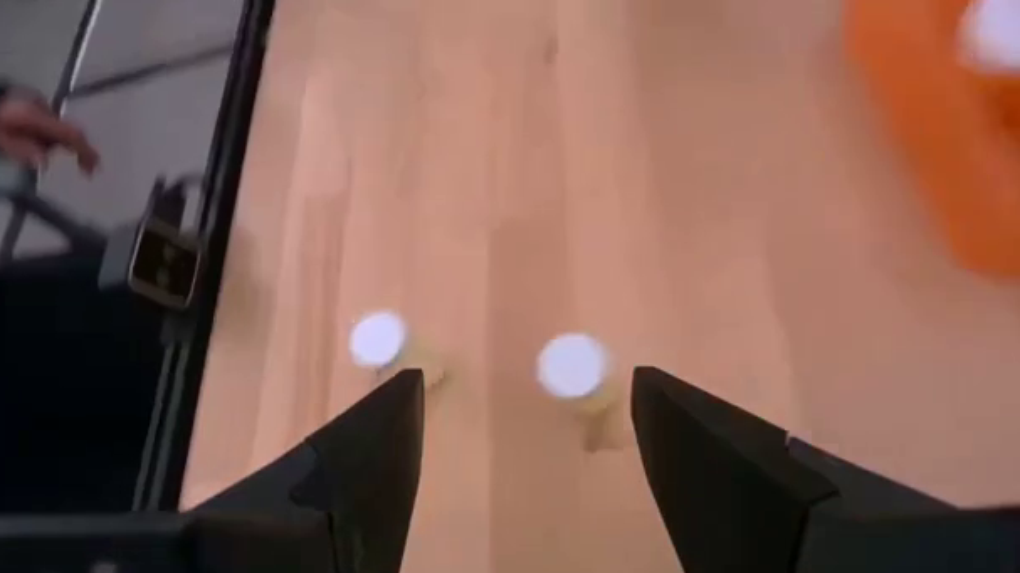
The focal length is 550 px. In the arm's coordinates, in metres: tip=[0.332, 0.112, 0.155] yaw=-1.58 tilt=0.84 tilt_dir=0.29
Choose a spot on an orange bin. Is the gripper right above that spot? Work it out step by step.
Orange bin: at (953, 110)
Where the gripper would land: (624, 485)
Offset right in the image: about 0.151 m
Offset up in the image: about 0.133 m
Image right, in the arm's axes = (cos(yaw), sin(yaw)) = (cos(-1.58), sin(-1.58)) = (-0.009, -1.000)
Image up, in the arm's axes = (-sin(yaw), cos(yaw)) = (1.000, -0.009)
Move = offset right * image right + offset up * image up = 0.151 * (-0.009, -1.000) + 0.133 * (1.000, -0.009) = (0.132, -0.152) m
Target = tip + move = (0.332, 0.112) + (0.132, -0.152) = (0.464, -0.040) m
Length of the move = sqrt(0.132^2 + (-0.152)^2) = 0.201 m
Lined up (within 0.02 m)? 0.201 >= 0.02, so no
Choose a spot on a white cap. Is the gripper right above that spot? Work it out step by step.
White cap: at (573, 360)
Where the gripper would land: (624, 485)
Offset right in the image: about -0.009 m
Offset up in the image: about 0.041 m
Image right, in the arm's axes = (cos(yaw), sin(yaw)) = (cos(-1.58), sin(-1.58)) = (-0.009, -1.000)
Image up, in the arm's axes = (-sin(yaw), cos(yaw)) = (1.000, -0.009)
Move = offset right * image right + offset up * image up = -0.009 * (-0.009, -1.000) + 0.041 * (1.000, -0.009) = (0.041, 0.009) m
Target = tip + move = (0.332, 0.112) + (0.041, 0.009) = (0.373, 0.121) m
Length of the move = sqrt(0.041^2 + 0.009^2) = 0.042 m
Lined up (within 0.02 m)? 0.042 >= 0.02, so no
